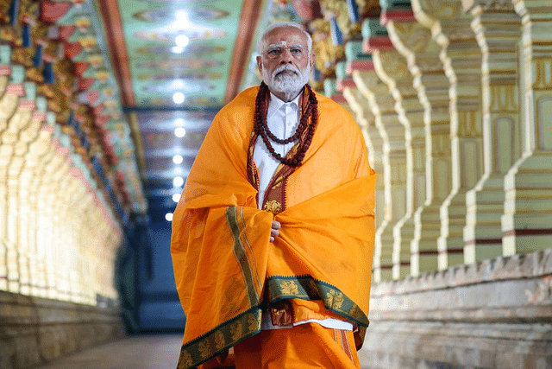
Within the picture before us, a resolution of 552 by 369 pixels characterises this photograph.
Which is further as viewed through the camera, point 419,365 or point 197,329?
point 419,365

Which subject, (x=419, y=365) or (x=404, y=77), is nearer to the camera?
(x=419, y=365)

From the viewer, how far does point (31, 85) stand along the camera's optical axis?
13.5m

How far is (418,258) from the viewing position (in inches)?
341

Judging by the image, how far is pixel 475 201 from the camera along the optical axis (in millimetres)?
6660

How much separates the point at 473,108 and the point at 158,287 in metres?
32.7

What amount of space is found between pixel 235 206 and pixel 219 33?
12857 mm

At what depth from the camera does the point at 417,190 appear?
9.80 m

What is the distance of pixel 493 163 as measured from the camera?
22.8ft

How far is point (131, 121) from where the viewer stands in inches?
887

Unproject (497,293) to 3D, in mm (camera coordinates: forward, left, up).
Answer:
(5633, -1247, -612)

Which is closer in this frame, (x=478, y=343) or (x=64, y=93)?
(x=478, y=343)

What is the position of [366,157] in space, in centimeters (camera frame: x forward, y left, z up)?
(419, -38, 11)

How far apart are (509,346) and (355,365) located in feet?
5.06

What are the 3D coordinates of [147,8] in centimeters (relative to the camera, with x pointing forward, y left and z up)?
(1495, 193, 263)

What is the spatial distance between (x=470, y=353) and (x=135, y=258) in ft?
117

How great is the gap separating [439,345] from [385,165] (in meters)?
4.53

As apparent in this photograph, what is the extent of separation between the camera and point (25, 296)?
12234mm

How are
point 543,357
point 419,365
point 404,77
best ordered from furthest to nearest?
point 404,77, point 419,365, point 543,357

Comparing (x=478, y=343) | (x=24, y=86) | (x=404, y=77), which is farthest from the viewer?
(x=24, y=86)

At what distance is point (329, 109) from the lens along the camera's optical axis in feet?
13.9

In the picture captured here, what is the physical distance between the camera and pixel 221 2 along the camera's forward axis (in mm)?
14820

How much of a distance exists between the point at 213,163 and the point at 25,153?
11200 millimetres
